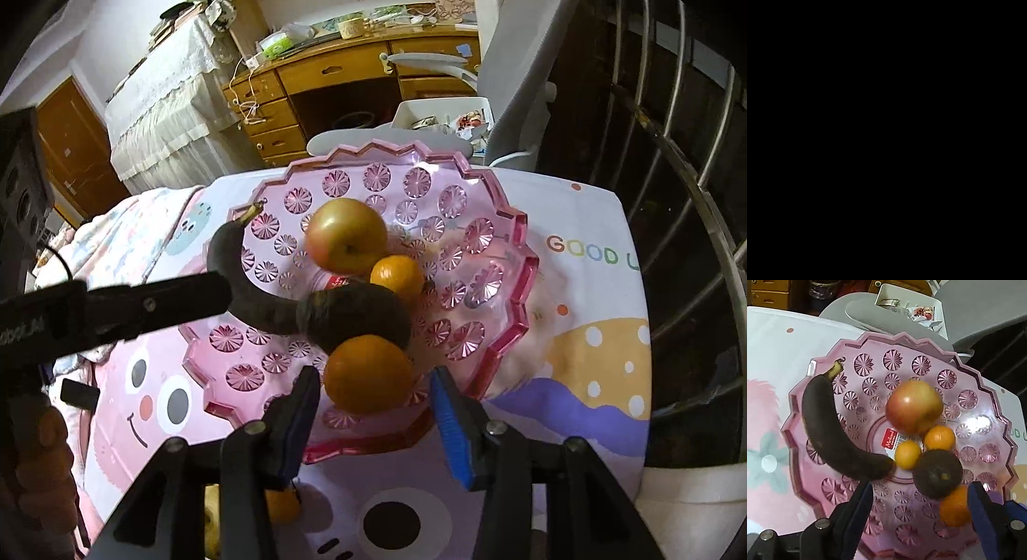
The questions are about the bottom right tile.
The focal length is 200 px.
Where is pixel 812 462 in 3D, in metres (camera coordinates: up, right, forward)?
(-0.036, -0.067, 0.168)

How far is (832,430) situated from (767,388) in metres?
0.147

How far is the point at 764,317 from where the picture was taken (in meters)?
0.292

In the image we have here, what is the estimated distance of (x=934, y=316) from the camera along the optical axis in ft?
2.230

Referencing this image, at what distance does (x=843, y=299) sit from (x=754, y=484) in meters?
0.742

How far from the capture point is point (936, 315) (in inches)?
26.45

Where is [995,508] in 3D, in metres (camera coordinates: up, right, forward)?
(-0.041, 0.050, 0.077)

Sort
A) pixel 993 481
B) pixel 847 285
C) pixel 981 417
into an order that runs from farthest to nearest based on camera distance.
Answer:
pixel 847 285 > pixel 981 417 > pixel 993 481

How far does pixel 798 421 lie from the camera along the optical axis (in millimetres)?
170

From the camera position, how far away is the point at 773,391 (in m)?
0.242

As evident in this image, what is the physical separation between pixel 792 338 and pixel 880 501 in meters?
0.282

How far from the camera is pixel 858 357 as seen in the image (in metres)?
0.240

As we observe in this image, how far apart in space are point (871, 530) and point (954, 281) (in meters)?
0.811

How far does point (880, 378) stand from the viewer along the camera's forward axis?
10.47 inches

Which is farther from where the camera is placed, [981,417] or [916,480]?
[981,417]

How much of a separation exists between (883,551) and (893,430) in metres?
0.157

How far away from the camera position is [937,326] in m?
0.617

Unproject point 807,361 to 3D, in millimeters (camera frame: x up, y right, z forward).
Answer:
(87, -122, 277)

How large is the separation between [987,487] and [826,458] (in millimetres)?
192

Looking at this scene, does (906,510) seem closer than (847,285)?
Yes

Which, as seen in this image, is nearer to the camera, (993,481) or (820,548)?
(820,548)

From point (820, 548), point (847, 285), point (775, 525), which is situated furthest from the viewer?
point (847, 285)

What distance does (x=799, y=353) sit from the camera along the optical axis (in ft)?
0.919
